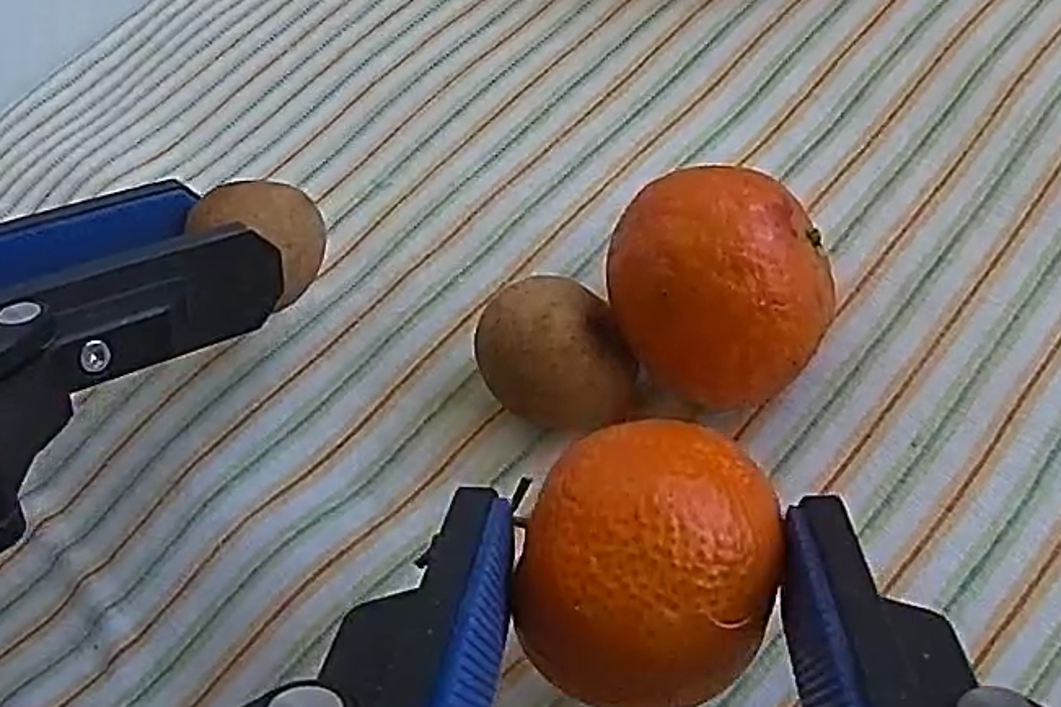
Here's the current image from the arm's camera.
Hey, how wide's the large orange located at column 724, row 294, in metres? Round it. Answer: 0.03
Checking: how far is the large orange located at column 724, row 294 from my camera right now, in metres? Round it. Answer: 0.15
